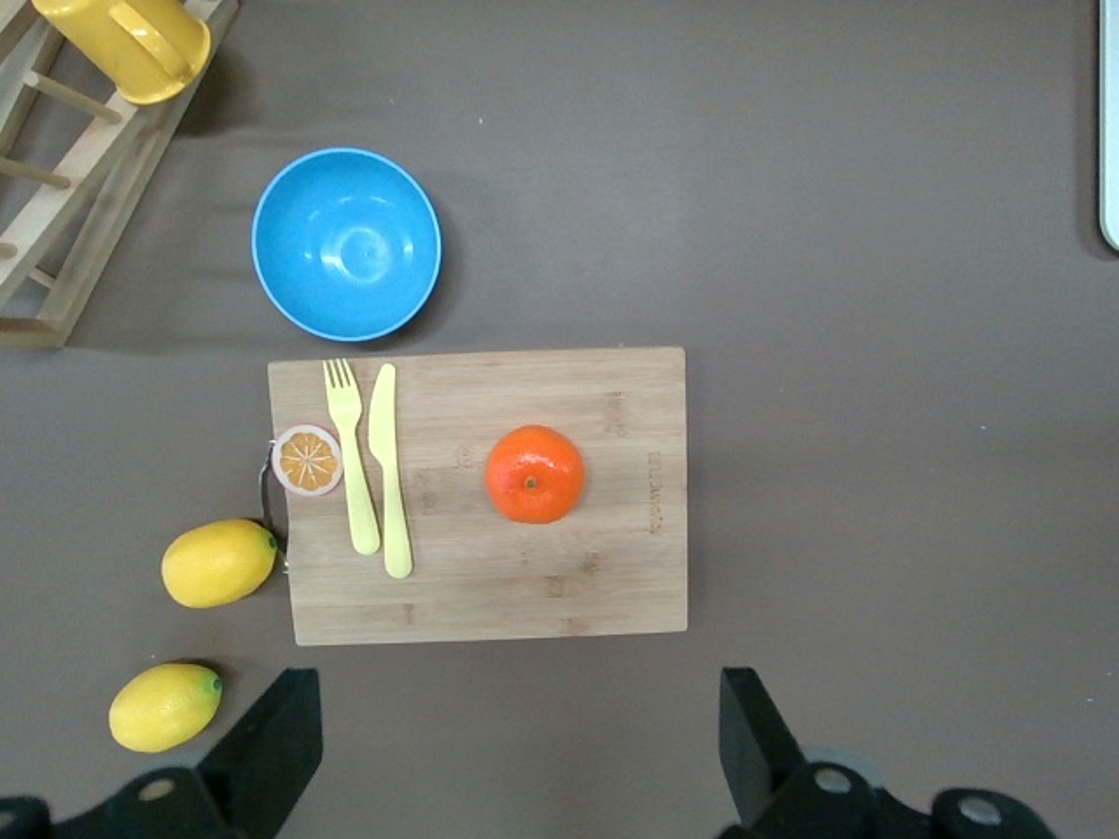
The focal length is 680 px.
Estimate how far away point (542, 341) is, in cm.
54.5
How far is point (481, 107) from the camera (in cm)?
52.0
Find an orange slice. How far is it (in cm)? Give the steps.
Location: (305, 453)
Opposite edges: (306, 425), (306, 495)
Span in pixels = 495 − 425 = 70 px
True span ≈ 5.6 cm
Depth = focal length × true span / span in pixels = 680 × 5.6 / 70 = 54.4 cm
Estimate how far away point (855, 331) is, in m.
0.547
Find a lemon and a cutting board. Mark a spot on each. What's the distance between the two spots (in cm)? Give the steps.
Lemon: pixel (219, 560), depth ≈ 51.4 cm
Cutting board: pixel (600, 572), depth ≈ 55.9 cm
Gap across the image ≈ 29.4 cm
Depth gap = 55.9 − 51.4 = 4.5 cm
Distance = √(gap across the image² + depth gap²) = √(29.4² + 4.5²) = 29.7 cm
